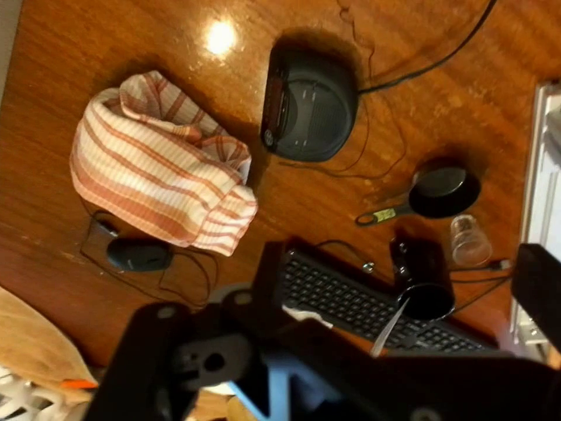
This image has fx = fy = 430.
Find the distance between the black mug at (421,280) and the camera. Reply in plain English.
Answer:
Along the camera's viewing axis, the black mug at (421,280) is 57.7 cm out.
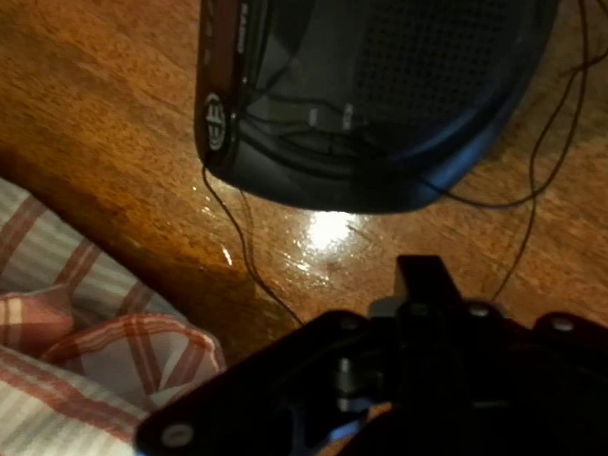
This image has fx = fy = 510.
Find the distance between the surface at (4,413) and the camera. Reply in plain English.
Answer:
Along the camera's viewing axis, the surface at (4,413) is 17.8 cm out.
